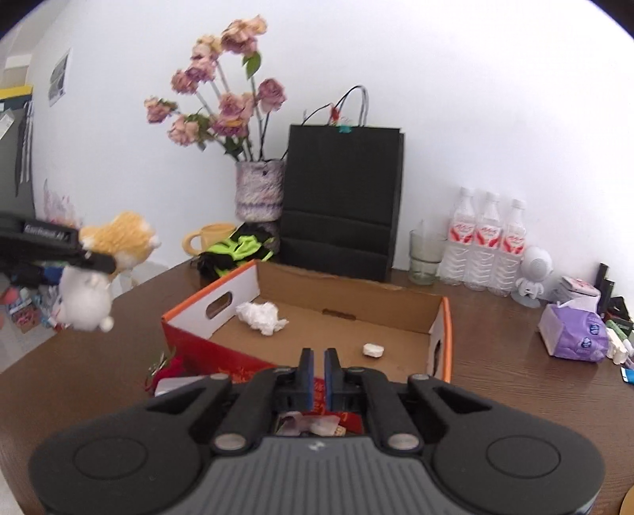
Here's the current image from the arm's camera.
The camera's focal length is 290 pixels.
**Question:** depth from camera for point 330,253
In cm, please.
**Answer:** about 64.4 cm

**Question:** How far away from the viewer does point 359,410 sit, in cm?
**Answer:** about 9.4 cm

**Question:** between point 171,243 and point 200,145 which is further from camera
**Answer:** point 171,243

**Question:** Report the depth value at point 448,250. In cm, please.
**Answer:** about 60.3 cm

**Question:** Calculate the distance from point 429,100 to point 330,253. In cm, please.
**Answer:** about 42.8 cm

**Question:** From where this photo was taken, how far away is point 429,100, in cm?
**Answer:** about 53.5 cm

**Question:** Guess how far point 492,393 is from the lens. In cm, please.
**Answer:** about 32.2 cm

**Question:** Next, the distance between point 200,145 and point 448,250. In cm, please.
**Answer:** about 61.0 cm

